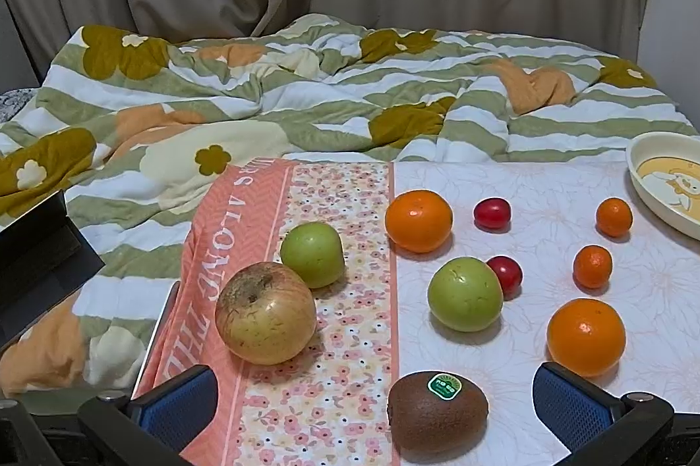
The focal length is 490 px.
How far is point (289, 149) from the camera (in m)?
0.89
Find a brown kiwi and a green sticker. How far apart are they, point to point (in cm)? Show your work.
Brown kiwi: pixel (433, 418), depth: about 27.6 cm
Green sticker: pixel (443, 385), depth: about 28.8 cm
Difference in the image plane: about 1.8 cm
Depth difference = 28.8 - 27.6 = 1.2 cm
Straight-line distance = sqrt(difference in the image plane^2 + depth difference^2) = sqrt(1.8^2 + 1.2^2) = 2.2 cm
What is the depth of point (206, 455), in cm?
29.1
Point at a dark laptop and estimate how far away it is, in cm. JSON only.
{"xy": [19, 275], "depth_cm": 68.1}
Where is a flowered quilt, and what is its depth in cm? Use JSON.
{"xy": [132, 124], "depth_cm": 92.2}
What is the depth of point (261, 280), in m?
0.33
